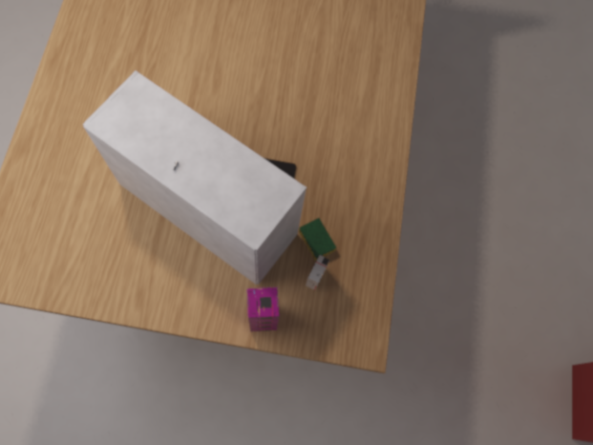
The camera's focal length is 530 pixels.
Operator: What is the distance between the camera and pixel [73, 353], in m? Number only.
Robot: 2.12
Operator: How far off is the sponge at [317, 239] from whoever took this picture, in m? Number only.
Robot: 1.46
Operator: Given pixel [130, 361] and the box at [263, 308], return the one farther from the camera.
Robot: pixel [130, 361]
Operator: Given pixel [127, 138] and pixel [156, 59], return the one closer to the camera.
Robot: pixel [127, 138]
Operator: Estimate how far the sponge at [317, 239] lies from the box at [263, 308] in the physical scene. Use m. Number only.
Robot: 0.33
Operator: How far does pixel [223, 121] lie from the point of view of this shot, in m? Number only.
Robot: 1.60
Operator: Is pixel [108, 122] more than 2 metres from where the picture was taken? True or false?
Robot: False
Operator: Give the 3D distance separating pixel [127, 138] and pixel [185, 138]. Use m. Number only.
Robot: 0.13
